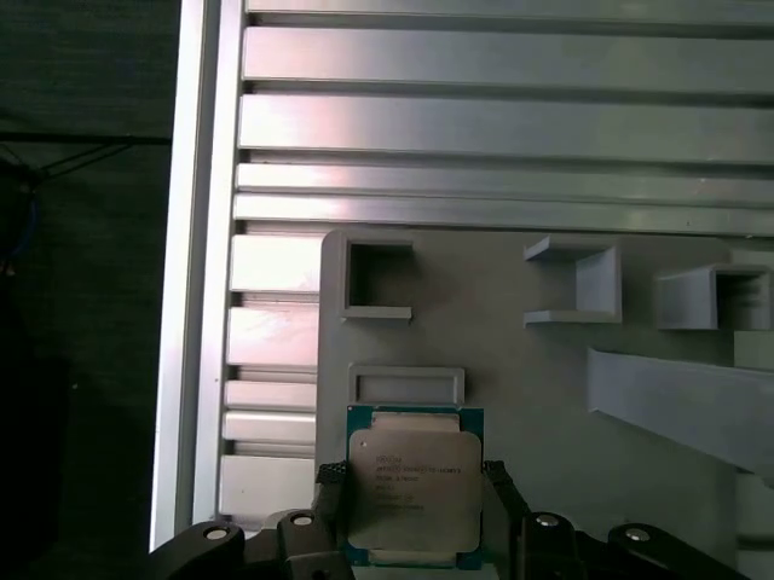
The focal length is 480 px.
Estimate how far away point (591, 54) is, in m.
0.266
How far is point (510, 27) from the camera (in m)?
0.270
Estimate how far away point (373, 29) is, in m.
0.271
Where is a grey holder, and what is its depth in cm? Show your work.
Location: (714, 296)
Opposite edges: (714, 265), (714, 329)
Span in pixels = 329 - 265 = 64 px
True span ≈ 2.9 cm
Depth = focal length · true span / span in pixels = 480 · 2.9 / 64 = 21.8 cm
